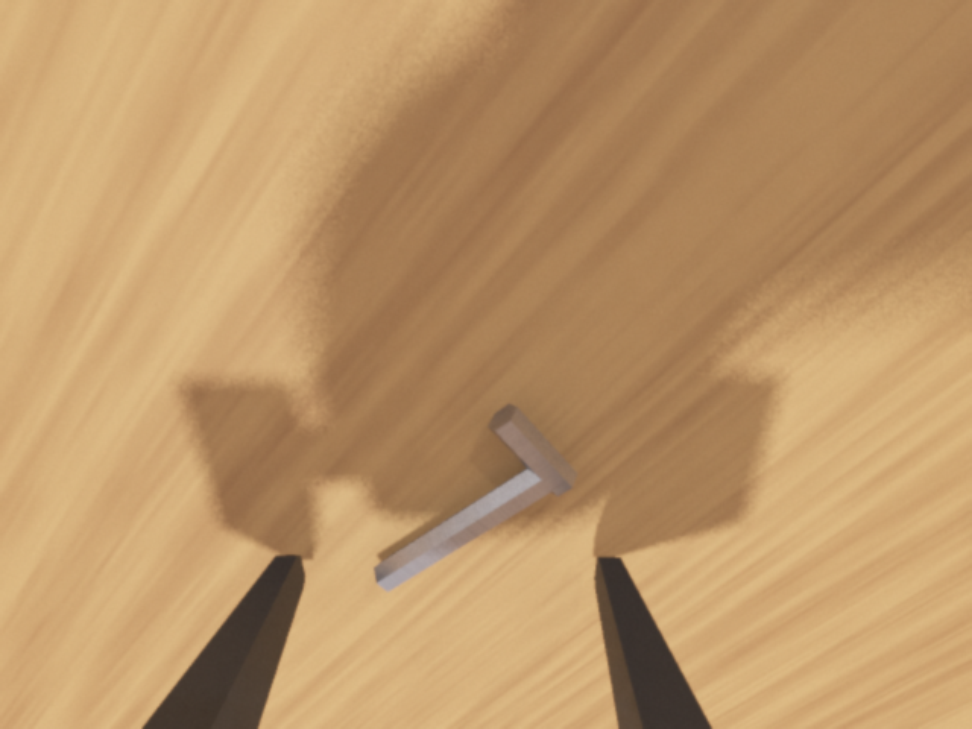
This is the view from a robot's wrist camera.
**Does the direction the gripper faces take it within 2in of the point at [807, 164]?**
No

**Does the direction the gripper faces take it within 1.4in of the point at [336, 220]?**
No

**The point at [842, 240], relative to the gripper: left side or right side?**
Right, I think.

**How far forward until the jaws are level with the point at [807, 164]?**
Around 0.3in forward.

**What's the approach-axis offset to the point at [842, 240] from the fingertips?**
Still 0.3in.

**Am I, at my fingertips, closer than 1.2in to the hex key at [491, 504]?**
Yes

